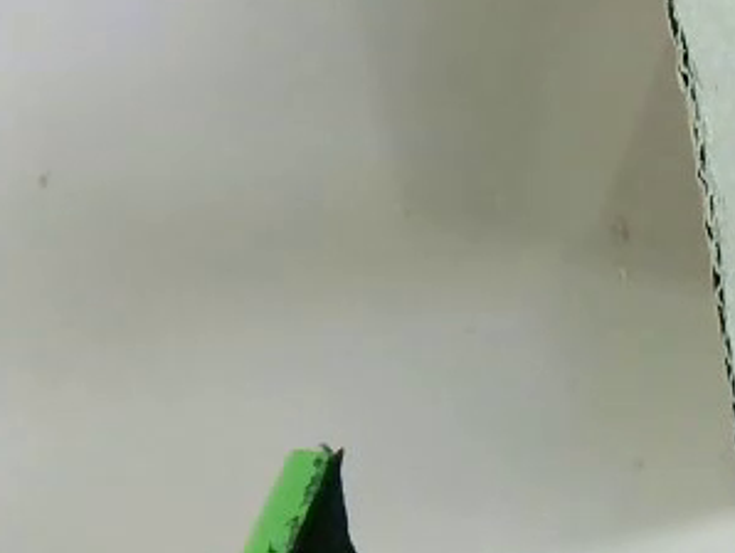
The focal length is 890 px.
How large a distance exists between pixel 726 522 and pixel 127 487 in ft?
0.764

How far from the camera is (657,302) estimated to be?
302 mm

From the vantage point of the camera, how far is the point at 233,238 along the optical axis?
11.43 inches

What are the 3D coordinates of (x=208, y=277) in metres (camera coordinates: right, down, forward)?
(-0.053, 0.000, 0.294)

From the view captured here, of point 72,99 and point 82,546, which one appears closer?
point 72,99

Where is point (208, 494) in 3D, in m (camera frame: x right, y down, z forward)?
(-0.059, 0.078, 0.316)

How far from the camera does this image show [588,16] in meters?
0.273

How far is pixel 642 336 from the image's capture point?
30.5cm

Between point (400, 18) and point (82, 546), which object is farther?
point (82, 546)

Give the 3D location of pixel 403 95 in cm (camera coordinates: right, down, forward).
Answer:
(1.0, -5.7, 27.9)

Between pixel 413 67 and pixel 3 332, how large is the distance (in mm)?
166

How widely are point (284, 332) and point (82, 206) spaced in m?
0.079

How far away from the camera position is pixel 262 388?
305 millimetres

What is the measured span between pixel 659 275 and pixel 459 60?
10.2cm

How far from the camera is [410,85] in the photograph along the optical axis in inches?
10.95

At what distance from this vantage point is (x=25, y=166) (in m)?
0.281

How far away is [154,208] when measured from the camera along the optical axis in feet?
0.940

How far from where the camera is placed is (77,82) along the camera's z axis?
0.274 metres

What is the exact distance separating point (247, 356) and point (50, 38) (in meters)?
0.124

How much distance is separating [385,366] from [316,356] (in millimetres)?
24
